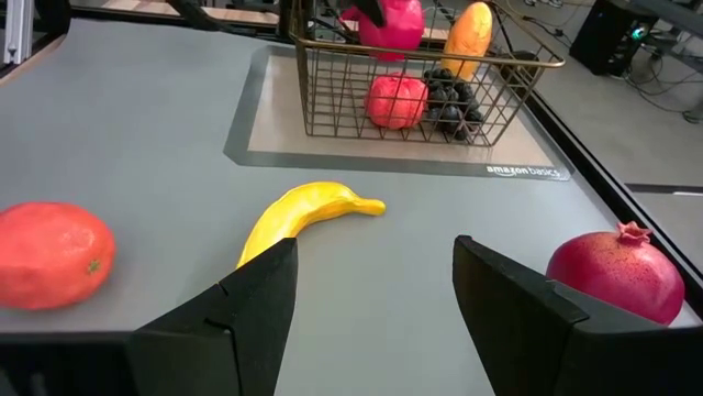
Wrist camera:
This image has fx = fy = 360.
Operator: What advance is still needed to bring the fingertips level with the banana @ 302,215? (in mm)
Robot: 174 millimeters
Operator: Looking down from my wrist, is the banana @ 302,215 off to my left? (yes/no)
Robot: yes
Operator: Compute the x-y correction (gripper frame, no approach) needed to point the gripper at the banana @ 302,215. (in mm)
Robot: left by 50 millimeters, down by 64 millimeters
